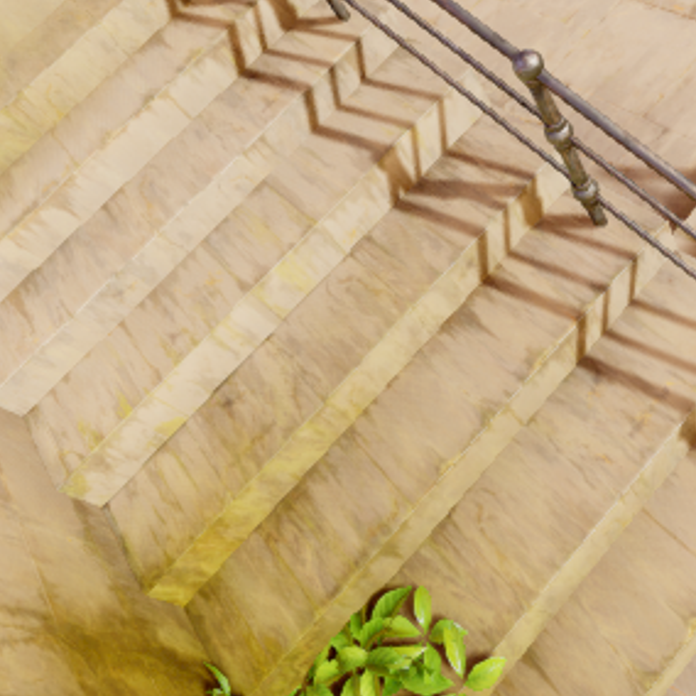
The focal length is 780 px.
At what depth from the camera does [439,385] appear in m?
3.21

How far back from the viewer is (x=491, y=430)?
306 cm

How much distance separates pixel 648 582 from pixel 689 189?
150 centimetres

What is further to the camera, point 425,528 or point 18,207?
point 18,207

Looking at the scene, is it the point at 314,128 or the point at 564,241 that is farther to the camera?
the point at 314,128

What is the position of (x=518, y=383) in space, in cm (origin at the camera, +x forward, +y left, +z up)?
(303, -67, -12)

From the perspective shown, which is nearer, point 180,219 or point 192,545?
point 192,545

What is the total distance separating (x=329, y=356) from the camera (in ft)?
10.7

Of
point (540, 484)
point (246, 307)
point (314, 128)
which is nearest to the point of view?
point (540, 484)

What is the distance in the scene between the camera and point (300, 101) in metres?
3.43

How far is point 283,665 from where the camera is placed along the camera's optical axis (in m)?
3.10

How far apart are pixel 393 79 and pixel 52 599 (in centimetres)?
238

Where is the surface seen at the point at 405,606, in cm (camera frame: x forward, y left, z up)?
(315, -24, -93)

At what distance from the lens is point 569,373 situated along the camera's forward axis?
10.4 feet

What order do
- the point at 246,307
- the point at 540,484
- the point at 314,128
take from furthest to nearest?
the point at 314,128 > the point at 246,307 > the point at 540,484

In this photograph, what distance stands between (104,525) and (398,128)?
2.00 m

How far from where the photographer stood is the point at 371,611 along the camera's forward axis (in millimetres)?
3210

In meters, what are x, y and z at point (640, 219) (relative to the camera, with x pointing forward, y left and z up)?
(3.04, -1.20, 0.53)

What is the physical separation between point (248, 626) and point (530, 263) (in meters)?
1.76

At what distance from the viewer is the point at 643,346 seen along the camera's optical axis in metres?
3.06

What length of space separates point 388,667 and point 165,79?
2629 millimetres

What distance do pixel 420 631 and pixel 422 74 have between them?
2255 mm

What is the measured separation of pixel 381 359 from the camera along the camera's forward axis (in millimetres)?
3225
